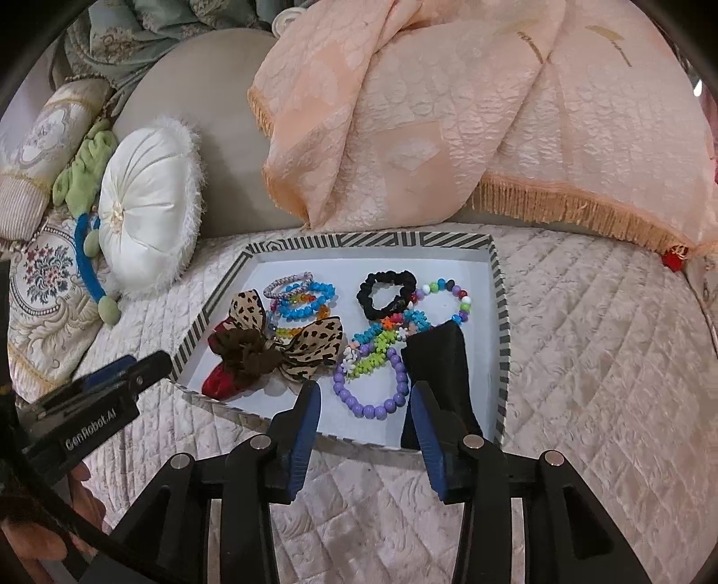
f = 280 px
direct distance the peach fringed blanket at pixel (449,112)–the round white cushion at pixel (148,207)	48.9 centimeters.
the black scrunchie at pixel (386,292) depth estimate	29.6 centimeters.
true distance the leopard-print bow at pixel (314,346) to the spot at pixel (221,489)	19.6 centimeters.
